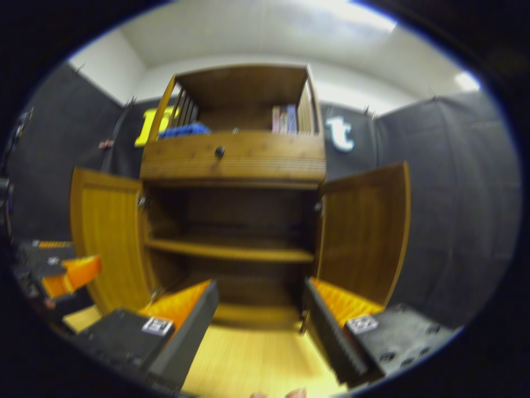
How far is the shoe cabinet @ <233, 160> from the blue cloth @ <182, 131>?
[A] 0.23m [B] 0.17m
A
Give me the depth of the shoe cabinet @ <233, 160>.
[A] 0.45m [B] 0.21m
A
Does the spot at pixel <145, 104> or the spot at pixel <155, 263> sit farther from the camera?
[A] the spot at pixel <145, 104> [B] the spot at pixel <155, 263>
A
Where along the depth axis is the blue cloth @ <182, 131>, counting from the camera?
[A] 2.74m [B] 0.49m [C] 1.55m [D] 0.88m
B
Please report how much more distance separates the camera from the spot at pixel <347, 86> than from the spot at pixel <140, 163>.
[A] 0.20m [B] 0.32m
B
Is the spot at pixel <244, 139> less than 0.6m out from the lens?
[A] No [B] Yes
B
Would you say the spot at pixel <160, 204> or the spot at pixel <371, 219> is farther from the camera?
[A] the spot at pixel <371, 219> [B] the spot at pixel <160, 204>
B
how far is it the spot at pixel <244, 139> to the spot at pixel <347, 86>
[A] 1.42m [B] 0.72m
A
